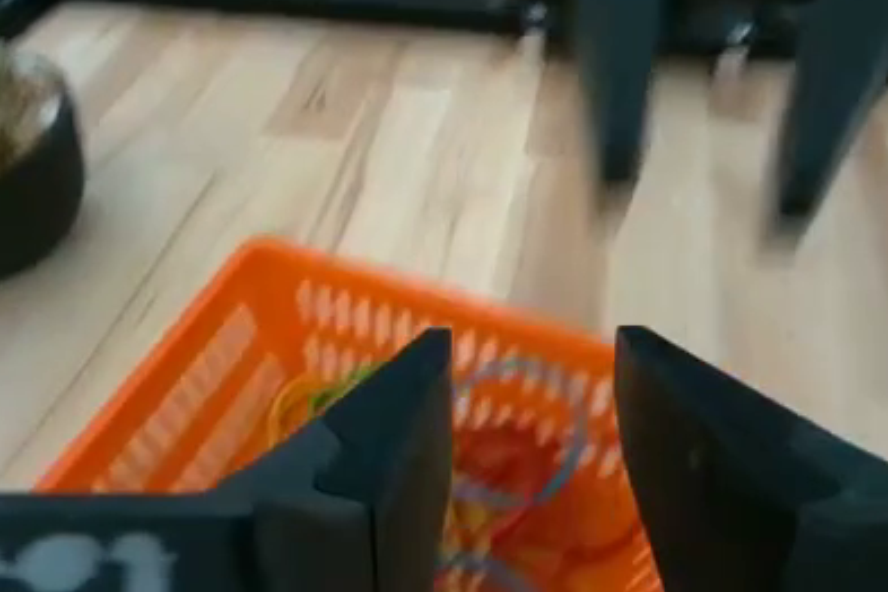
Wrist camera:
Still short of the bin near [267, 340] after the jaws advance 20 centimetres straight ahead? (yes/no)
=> No.
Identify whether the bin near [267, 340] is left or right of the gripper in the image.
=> left
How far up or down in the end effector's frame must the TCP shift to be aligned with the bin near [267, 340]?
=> Down by 6.0 centimetres.
